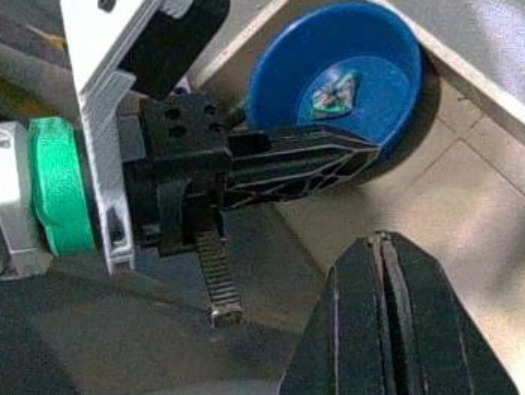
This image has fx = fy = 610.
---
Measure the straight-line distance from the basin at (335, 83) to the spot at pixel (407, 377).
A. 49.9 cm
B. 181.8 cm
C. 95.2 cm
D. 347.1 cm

C.

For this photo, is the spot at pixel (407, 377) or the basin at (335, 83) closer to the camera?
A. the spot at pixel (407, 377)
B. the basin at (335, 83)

A.

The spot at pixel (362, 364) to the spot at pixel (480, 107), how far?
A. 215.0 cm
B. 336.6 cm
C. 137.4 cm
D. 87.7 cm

D.

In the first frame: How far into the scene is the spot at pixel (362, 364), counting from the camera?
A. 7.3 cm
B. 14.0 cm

A.

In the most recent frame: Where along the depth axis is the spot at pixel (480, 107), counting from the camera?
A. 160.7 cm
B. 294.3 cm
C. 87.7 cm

C.

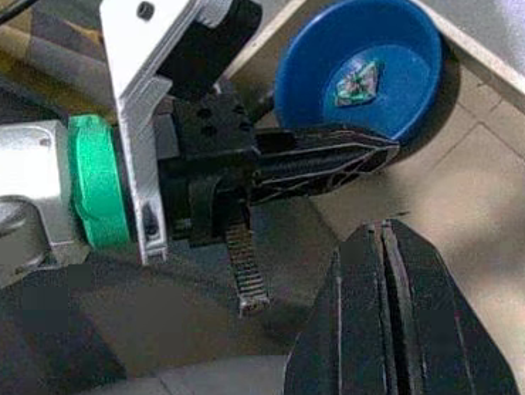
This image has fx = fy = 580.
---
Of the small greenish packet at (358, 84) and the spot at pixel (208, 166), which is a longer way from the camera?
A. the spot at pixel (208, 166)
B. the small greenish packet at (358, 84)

B.

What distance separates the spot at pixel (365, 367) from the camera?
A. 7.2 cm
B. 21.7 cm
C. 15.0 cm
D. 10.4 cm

A.

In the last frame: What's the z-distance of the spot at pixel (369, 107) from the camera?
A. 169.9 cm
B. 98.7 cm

B.

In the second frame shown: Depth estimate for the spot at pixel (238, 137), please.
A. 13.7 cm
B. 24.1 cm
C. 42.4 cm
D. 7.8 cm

B.

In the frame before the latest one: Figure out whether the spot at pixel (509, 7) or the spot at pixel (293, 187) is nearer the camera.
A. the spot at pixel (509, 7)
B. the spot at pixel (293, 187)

B.

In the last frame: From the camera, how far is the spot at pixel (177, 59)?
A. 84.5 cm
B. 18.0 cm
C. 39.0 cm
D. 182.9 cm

B.

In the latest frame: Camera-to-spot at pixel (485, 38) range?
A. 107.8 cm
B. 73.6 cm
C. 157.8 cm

B.

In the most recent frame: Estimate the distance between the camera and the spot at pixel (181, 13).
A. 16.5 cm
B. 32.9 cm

A.

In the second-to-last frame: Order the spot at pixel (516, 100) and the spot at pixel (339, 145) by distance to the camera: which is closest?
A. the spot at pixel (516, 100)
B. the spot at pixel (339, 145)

B.

